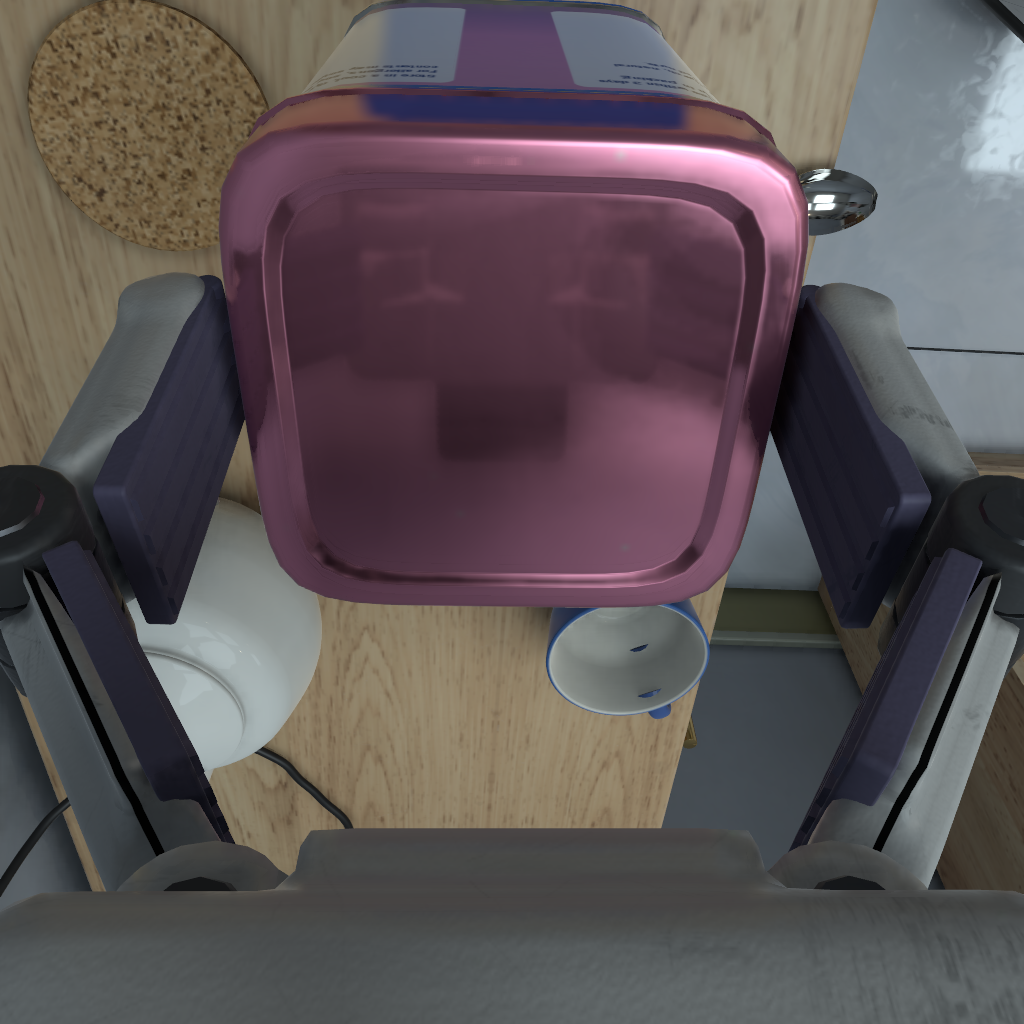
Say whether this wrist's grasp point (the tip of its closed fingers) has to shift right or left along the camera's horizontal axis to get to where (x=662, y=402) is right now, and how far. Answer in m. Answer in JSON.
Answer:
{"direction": "right", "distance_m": 0.022}

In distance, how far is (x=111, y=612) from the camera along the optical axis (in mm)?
87

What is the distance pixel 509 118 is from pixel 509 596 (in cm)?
7.3

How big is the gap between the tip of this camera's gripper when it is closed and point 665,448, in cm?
2.6

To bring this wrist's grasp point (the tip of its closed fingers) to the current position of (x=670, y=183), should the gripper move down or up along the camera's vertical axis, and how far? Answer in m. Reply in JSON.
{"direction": "up", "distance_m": 0.020}

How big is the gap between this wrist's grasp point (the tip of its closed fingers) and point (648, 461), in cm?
2.5

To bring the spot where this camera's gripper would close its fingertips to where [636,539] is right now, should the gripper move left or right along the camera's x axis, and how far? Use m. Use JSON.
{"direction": "right", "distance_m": 0.020}

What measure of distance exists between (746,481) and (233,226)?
0.264ft

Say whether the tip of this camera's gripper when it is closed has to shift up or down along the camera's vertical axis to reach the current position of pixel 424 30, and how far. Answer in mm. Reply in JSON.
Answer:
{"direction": "up", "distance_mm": 68}

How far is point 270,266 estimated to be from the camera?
0.118m

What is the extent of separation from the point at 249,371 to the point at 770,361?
0.236 feet

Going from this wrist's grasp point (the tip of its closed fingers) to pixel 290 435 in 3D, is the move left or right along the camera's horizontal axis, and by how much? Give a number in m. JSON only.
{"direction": "left", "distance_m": 0.032}

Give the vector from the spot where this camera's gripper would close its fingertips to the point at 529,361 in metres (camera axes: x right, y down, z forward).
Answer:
(0.003, 0.000, -0.008)

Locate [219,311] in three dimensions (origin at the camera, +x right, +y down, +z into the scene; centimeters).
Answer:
(-4.1, -2.8, 12.7)

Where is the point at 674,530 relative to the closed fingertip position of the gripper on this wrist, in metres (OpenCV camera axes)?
(0.026, 0.024, 0.010)

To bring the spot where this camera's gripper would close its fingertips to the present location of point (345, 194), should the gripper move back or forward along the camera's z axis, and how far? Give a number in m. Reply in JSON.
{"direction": "back", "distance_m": 0.021}

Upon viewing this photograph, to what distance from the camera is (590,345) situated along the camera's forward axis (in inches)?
4.95

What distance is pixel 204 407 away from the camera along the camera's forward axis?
0.122 meters

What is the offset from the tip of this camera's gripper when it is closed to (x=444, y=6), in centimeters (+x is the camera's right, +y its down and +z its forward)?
(-1.4, -8.7, 6.0)

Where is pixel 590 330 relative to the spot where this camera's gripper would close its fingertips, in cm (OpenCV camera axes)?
(1.1, -0.4, -1.0)
